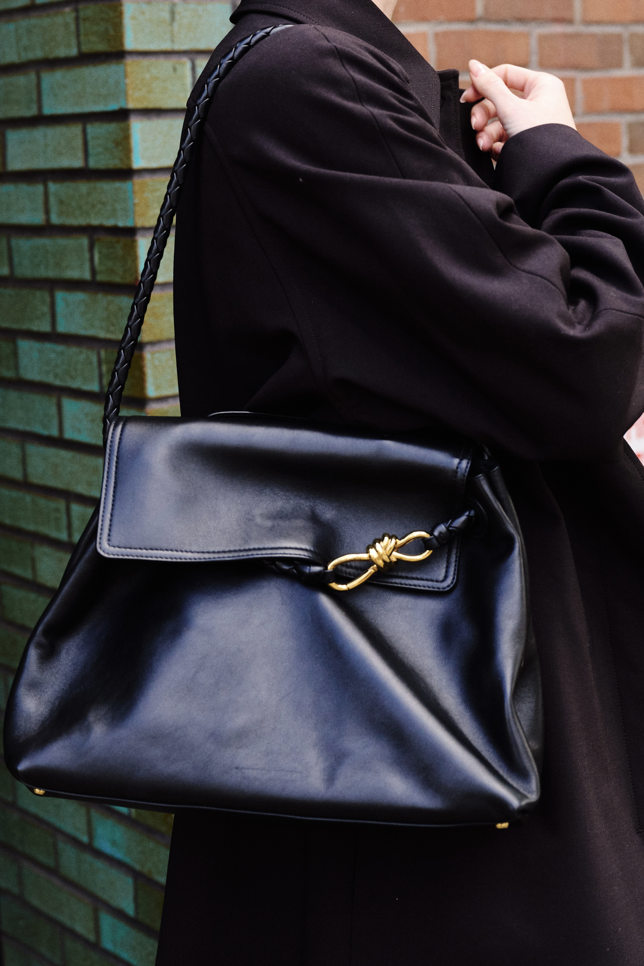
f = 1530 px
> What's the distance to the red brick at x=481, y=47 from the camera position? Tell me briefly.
It's about 2.21 meters away.
